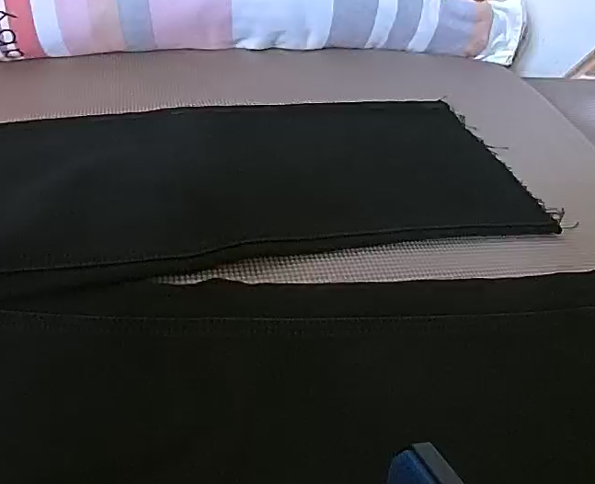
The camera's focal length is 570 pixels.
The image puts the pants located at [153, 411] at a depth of 23.4 centimetres.
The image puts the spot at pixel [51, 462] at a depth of 20.6 centimetres.
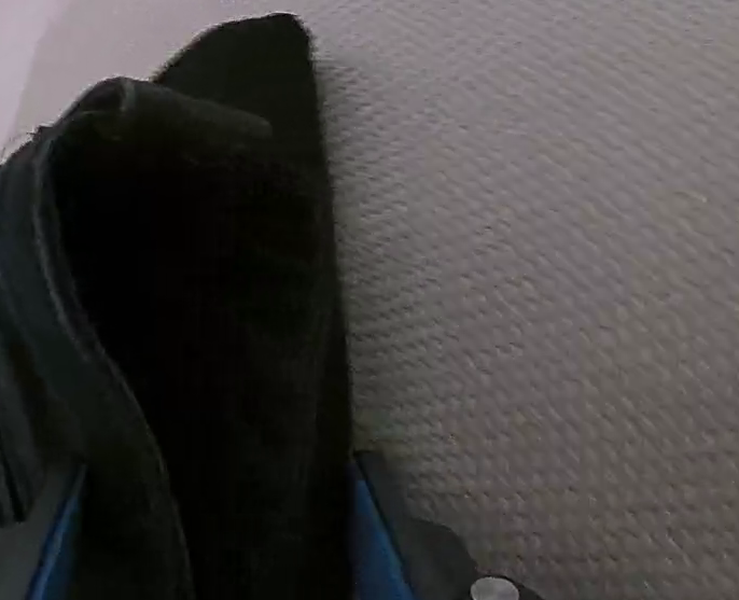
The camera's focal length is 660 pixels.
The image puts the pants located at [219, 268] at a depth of 11.2 centimetres.
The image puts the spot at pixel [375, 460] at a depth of 11.2 centimetres.
